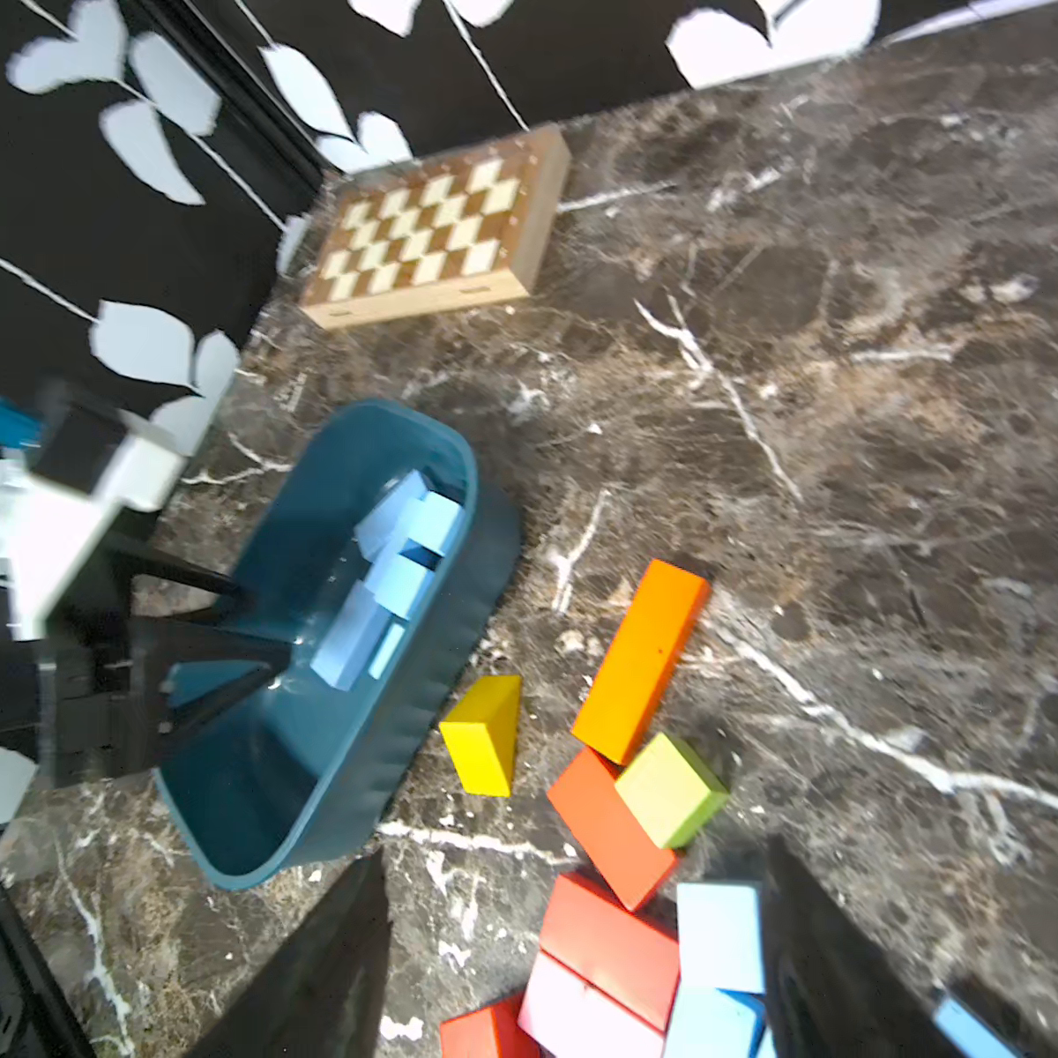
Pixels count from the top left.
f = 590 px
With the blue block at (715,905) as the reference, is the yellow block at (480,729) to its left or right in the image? Left
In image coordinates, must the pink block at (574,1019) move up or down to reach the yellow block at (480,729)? Up
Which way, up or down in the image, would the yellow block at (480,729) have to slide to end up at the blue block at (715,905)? Down
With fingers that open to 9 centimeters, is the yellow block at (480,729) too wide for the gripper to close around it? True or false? False
